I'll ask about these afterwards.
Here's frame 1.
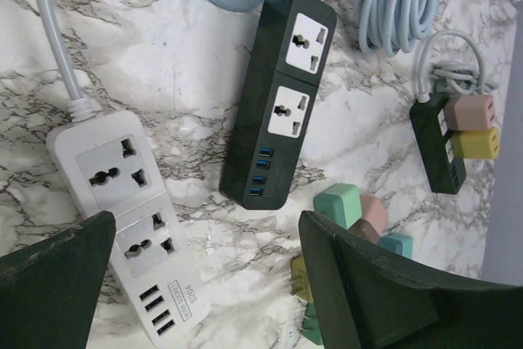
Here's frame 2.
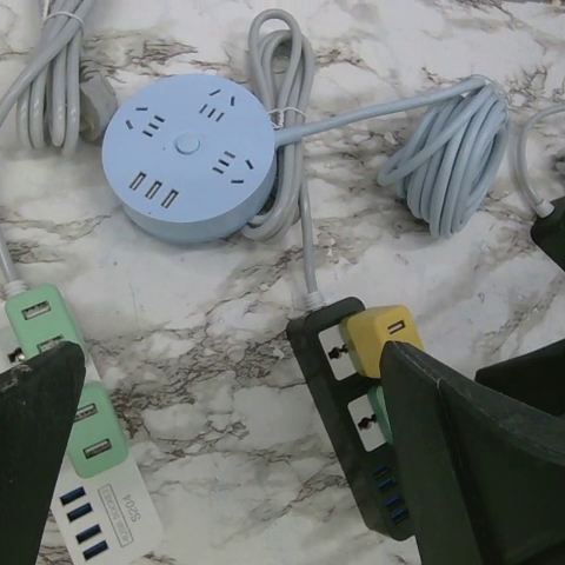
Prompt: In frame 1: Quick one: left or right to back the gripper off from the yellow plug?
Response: left

